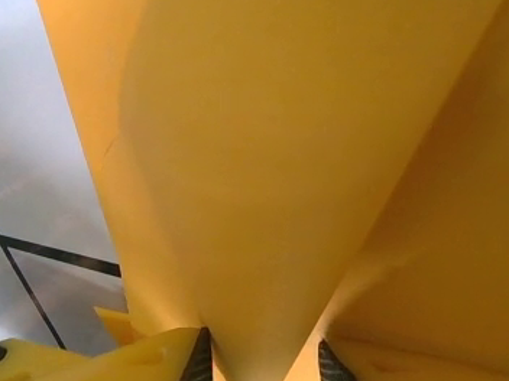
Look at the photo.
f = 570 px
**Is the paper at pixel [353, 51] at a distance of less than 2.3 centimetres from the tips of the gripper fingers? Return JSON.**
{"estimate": false}

